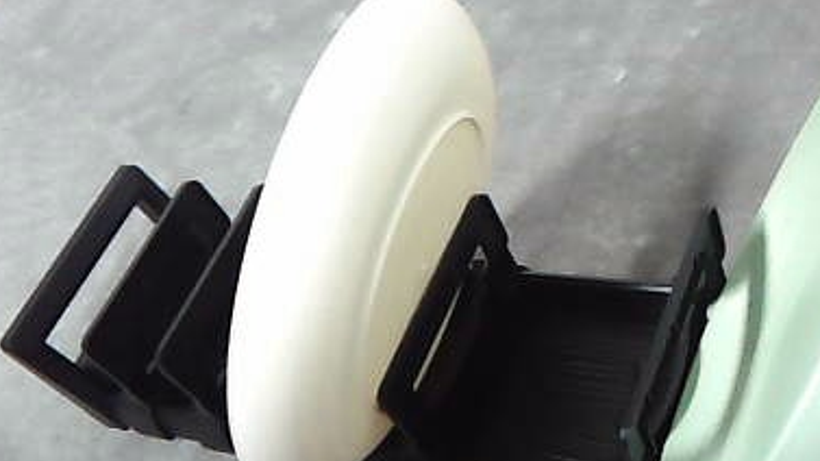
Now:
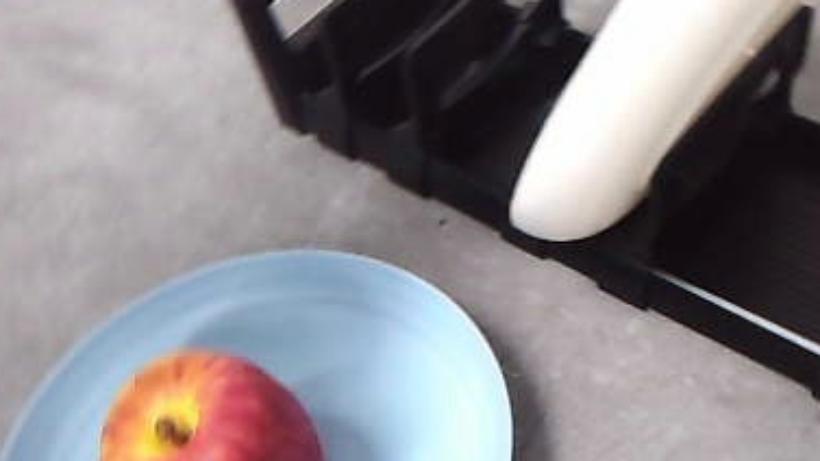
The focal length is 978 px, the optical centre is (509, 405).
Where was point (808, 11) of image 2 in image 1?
[481, 196]
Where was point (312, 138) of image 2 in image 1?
[132, 430]
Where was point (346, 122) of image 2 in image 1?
[150, 411]
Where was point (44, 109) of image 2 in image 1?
out of view
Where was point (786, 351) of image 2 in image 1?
out of view
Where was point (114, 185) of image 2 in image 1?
out of view
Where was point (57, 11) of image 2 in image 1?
out of view
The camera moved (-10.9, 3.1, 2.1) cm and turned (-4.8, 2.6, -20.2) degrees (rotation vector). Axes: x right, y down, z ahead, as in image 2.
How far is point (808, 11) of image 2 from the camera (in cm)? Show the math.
Same point in image 1: (481, 196)
Lens distortion: small
Corrected for the turn = (481, 196) rotated by (4.8, -2.6, 20.2) degrees = (526, 106)
Shift in x = 526 - 808 = -282 px
Pixels from centre = 526 - 509 = 17 px
Depth = (focal length * move right - pixels from centre * move ahead) / shift = (978 * (-10.9) - 17 * 2.1) / (-282) = (-10660.2 - 35.7) / (-282) = -10695.9 / (-282) = 37.9 cm
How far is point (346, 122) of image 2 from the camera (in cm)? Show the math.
Same point in image 1: (150, 411)
Lens distortion: small
Corrected for the turn = (150, 411) rotated by (4.8, -2.6, 20.2) degrees = (132, 194)
Shift in x = 132 - 346 = -214 px
Pixels from centre = 132 - 509 = -377 px
Depth = (focal length * move right - pixels from centre * move ahead) / shift = (978 * (-10.9) - (-377) * 2.1) / (-214) = (-10660.2 - (-791.7)) / (-214) = -9868.5 / (-214) = 46.1 cm
